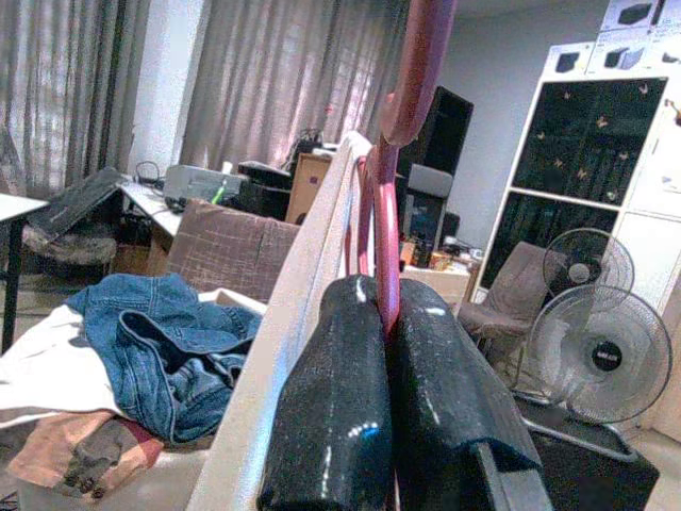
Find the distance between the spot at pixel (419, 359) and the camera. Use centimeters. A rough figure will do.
Looks like 6 centimeters.
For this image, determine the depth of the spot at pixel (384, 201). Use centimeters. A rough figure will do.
9 centimeters from the camera.
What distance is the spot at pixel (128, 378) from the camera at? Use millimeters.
460 millimeters.
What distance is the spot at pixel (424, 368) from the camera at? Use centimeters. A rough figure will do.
6 centimeters from the camera.
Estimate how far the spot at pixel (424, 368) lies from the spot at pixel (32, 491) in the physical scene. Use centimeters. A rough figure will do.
It's about 55 centimeters.
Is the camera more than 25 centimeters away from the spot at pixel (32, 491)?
yes
